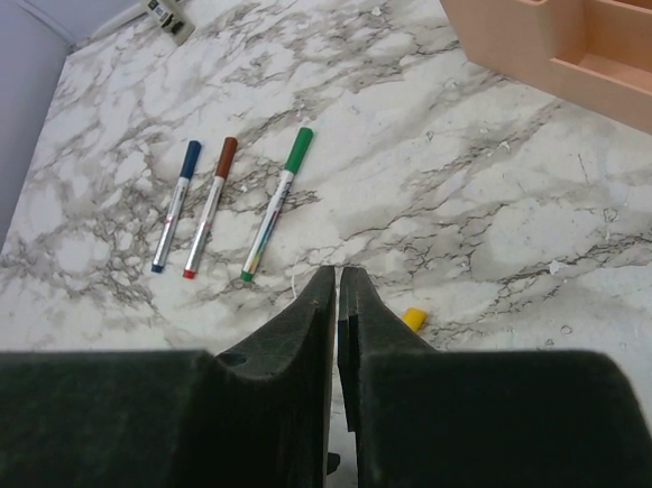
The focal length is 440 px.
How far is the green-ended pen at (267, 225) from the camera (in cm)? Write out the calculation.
Real size ≈ 14.1 cm
Edges: (245, 279), (308, 128)
Size in the image = √((308 − 245)² + (279 − 128)²) = 164 px
Distance = focal length × real size ÷ size in the image = 440 × 14.1 ÷ 164 = 37.8 cm
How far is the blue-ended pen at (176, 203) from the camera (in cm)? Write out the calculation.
Real size ≈ 14.0 cm
Edges: (155, 272), (196, 141)
Size in the image = √((196 − 155)² + (272 − 141)²) = 137 px
Distance = focal length × real size ÷ size in the image = 440 × 14.0 ÷ 137 = 45.0 cm
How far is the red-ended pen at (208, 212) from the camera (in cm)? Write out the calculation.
Real size ≈ 14.0 cm
Edges: (188, 277), (232, 138)
Size in the image = √((232 − 188)² + (277 − 138)²) = 146 px
Distance = focal length × real size ÷ size in the image = 440 × 14.0 ÷ 146 = 42.2 cm
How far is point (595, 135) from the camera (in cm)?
27.6
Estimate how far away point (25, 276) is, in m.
0.567
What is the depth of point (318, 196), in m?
0.370
